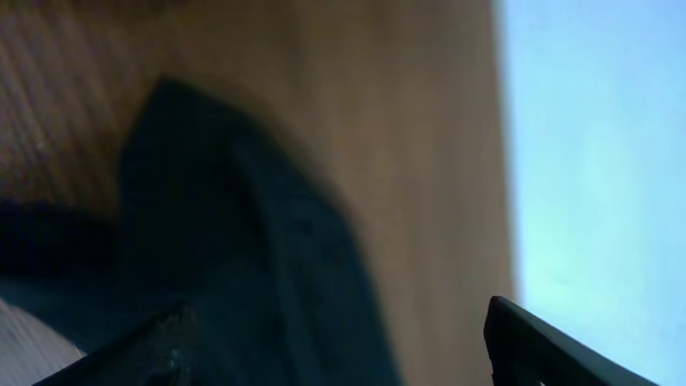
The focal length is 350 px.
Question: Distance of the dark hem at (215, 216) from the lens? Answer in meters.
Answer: The distance between the lens and the dark hem at (215, 216) is 0.142 m.

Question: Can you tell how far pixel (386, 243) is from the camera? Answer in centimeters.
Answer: The depth of pixel (386, 243) is 20.2 cm.

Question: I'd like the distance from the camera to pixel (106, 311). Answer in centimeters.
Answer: Pixel (106, 311) appears at a camera distance of 12.3 cm.

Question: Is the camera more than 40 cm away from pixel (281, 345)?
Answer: No.

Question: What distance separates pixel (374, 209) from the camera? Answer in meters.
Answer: The range from the camera to pixel (374, 209) is 0.192 m.

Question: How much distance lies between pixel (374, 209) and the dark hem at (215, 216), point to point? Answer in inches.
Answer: The real-world distance between pixel (374, 209) and the dark hem at (215, 216) is approximately 3.4 in.

